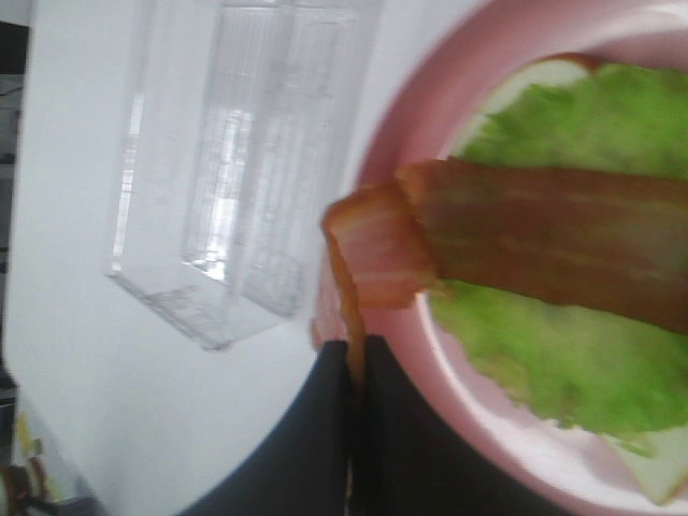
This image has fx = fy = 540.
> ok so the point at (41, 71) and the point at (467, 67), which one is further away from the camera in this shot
the point at (41, 71)
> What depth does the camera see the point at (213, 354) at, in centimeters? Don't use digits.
thirty-six centimetres
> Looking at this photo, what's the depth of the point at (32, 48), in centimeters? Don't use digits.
fifty-six centimetres
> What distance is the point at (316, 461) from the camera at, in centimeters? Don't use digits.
seven centimetres
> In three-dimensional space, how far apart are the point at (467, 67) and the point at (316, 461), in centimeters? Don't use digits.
seventeen centimetres
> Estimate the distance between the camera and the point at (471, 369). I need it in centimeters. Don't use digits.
twenty-two centimetres
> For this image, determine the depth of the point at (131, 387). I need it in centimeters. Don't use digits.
forty-three centimetres
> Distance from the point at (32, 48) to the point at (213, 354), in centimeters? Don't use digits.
forty-one centimetres
